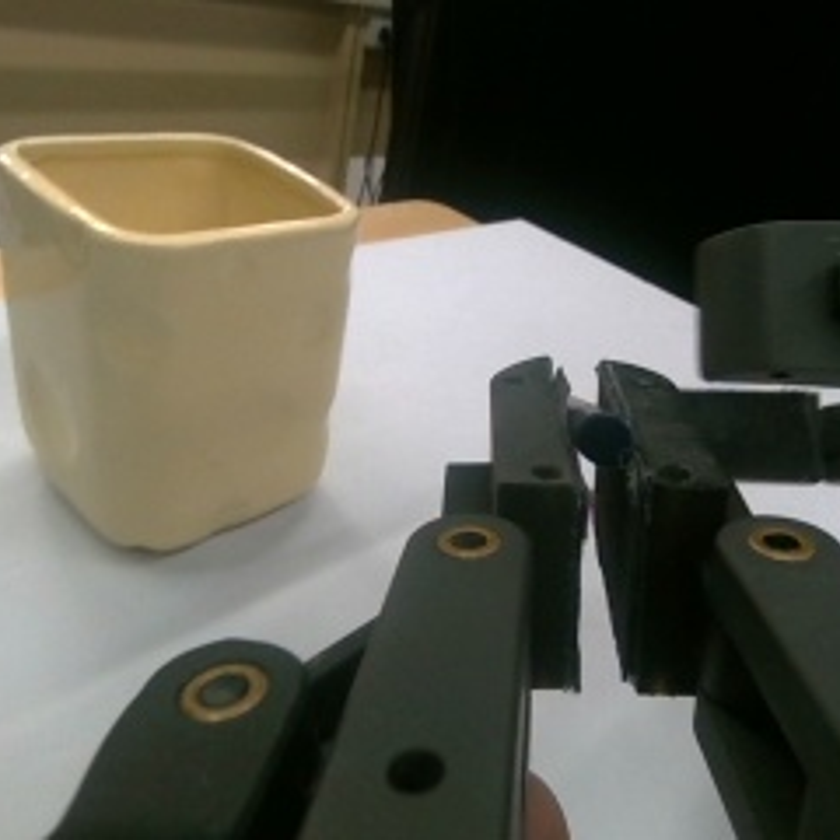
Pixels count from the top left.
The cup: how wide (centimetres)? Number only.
9.9
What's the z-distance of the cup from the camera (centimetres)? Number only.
18.8
